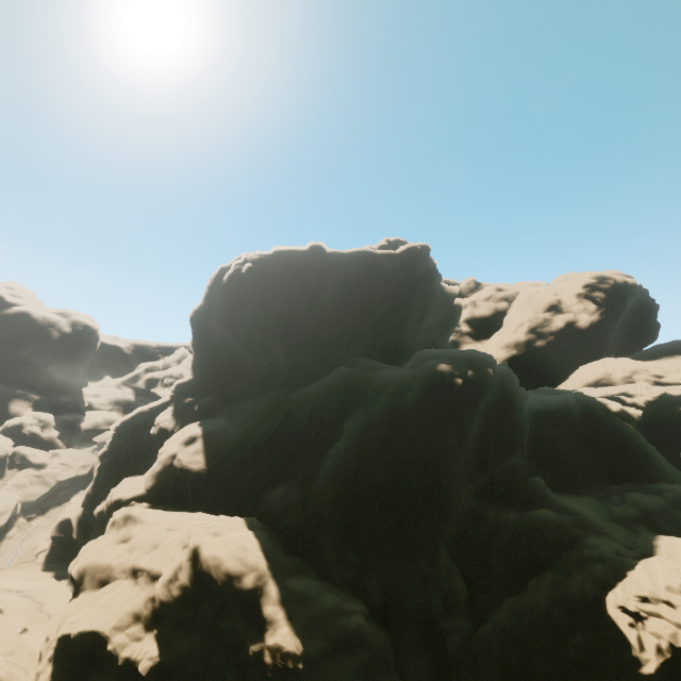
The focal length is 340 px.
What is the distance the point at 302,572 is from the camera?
27344 mm

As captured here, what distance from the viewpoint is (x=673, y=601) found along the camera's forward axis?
58.2 feet

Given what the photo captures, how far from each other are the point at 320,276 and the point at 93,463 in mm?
60245

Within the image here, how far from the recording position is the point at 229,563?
918 inches

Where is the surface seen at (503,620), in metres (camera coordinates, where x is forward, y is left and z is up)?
(21.94, -10.52, -18.06)

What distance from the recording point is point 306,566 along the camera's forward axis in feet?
92.7

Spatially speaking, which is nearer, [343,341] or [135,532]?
[135,532]

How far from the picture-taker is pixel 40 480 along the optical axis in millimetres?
56844

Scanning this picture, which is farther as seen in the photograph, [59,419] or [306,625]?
[59,419]

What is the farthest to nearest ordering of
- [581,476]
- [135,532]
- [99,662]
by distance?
[581,476] → [135,532] → [99,662]

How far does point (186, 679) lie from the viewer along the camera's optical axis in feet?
63.4

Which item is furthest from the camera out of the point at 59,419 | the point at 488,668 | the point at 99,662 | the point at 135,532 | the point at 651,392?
the point at 59,419

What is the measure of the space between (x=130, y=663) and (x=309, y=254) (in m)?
43.5

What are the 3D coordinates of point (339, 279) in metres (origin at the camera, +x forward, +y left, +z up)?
(50.22, 0.08, 9.02)

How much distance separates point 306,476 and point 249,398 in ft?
54.2

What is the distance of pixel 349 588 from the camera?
2675 centimetres

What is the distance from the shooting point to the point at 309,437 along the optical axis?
126 ft

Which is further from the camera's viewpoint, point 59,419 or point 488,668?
point 59,419

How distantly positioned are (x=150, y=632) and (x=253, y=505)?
45.6 ft

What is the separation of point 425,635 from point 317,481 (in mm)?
13999

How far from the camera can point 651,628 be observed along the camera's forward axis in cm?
1741

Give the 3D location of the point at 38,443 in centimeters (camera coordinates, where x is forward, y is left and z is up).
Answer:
(6662, 5903, -2009)

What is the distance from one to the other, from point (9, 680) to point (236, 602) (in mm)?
16263
